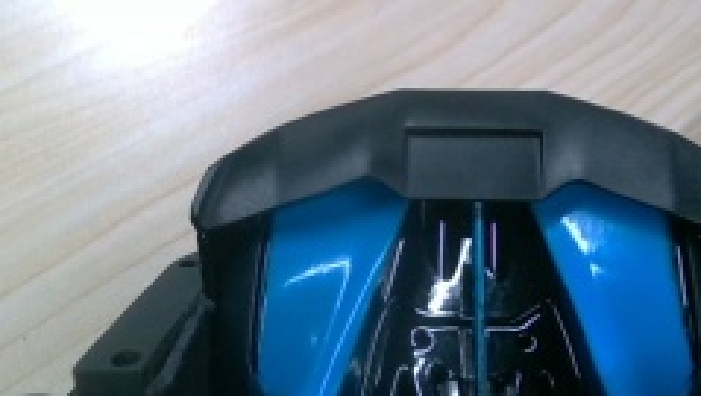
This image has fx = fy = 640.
<question>Check: point column 127, row 22 nearer than 31 centimetres to camera?</question>
<answer>Yes.</answer>
<question>Can you tell how much farther the camera is from point column 288, row 48 than from point column 667, row 174? Use a full sentence.</question>
<answer>Along the optical axis, point column 288, row 48 is offset behind point column 667, row 174 by 13.8 centimetres.</answer>
<question>How far does the camera sit from point column 450, row 51? Use a full sentence.</question>
<answer>Looking through the camera, point column 450, row 51 is about 21.0 centimetres away.</answer>
<question>I want to know how far point column 268, row 159 is from the camera. Use a full sentence.</question>
<answer>In camera coordinates, point column 268, row 159 has a depth of 7.6 centimetres.</answer>
<question>Give me the range from the camera to point column 385, row 110. Use a full sentence.</question>
<answer>Relative to the camera, point column 385, row 110 sits at a depth of 7.4 centimetres.</answer>
<question>Estimate depth: point column 274, row 294. Use a full sentence.</question>
<answer>The camera sees point column 274, row 294 at a depth of 7.6 centimetres.</answer>
<question>I need the actual distance from point column 385, row 110 to point column 274, row 294, not the on-screen one. Use a full sentence.</question>
<answer>The direct distance between point column 385, row 110 and point column 274, row 294 works out to 2.5 centimetres.</answer>
